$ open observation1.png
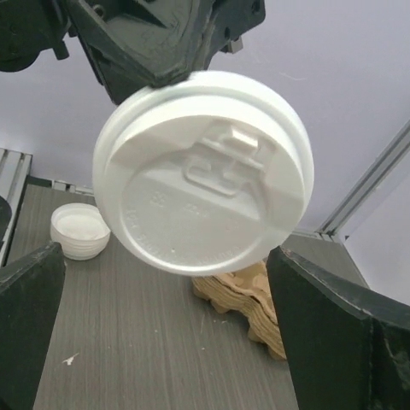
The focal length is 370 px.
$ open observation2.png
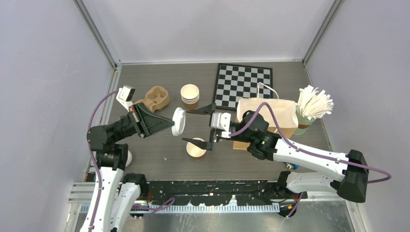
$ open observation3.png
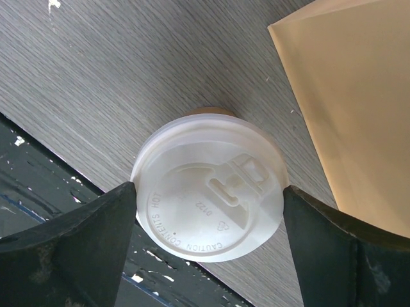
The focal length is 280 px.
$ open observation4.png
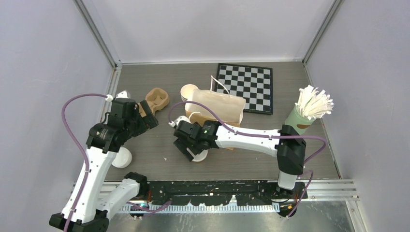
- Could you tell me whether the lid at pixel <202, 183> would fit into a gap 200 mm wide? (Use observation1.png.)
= Yes
